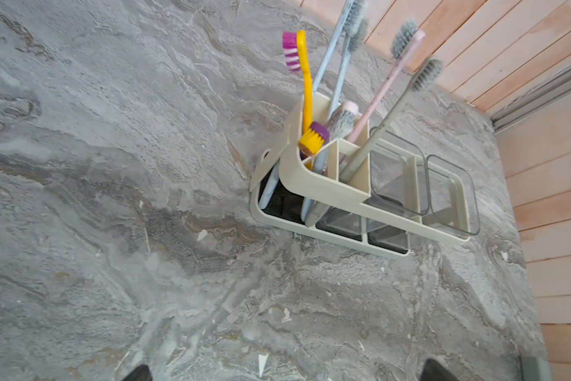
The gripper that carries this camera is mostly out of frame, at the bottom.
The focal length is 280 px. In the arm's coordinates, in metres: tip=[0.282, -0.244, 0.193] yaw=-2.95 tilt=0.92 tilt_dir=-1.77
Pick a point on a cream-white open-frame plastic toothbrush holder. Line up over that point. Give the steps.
Cream-white open-frame plastic toothbrush holder: pixel (346, 196)
Spot straight below the gripper: (197, 344)
Offset right in the image ~ 0.093 m
Offset up in the image ~ 0.109 m
Image right, in the arm's axes = (cos(yaw), sin(yaw)) = (cos(-2.95), sin(-2.95)) = (-0.982, -0.190)
Image up, in the arm's axes = (-sin(yaw), cos(yaw)) = (0.190, -0.982)
Move = offset right * image right + offset up * image up = 0.093 * (-0.982, -0.190) + 0.109 * (0.190, -0.982) = (-0.071, -0.125) m
New position = tip + move = (0.282, -0.244) + (-0.071, -0.125) = (0.211, -0.369) m
Length of the move = sqrt((-0.071)**2 + (-0.125)**2) = 0.144 m
Lined up already (within 0.02 m)? 0.144 >= 0.02, so no
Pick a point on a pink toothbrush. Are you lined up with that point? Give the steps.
Pink toothbrush: pixel (409, 39)
Spot straight below the gripper: (197, 344)
Offset right in the image ~ 0.083 m
Offset up in the image ~ 0.178 m
Image right, in the arm's axes = (cos(yaw), sin(yaw)) = (cos(-2.95), sin(-2.95)) = (-0.982, -0.190)
Image up, in the arm's axes = (-sin(yaw), cos(yaw)) = (0.190, -0.982)
Move = offset right * image right + offset up * image up = 0.083 * (-0.982, -0.190) + 0.178 * (0.190, -0.982) = (-0.048, -0.191) m
New position = tip + move = (0.282, -0.244) + (-0.048, -0.191) = (0.234, -0.435) m
Length of the move = sqrt((-0.048)**2 + (-0.191)**2) = 0.197 m
Lined up (within 0.02 m)? 0.197 >= 0.02, so no
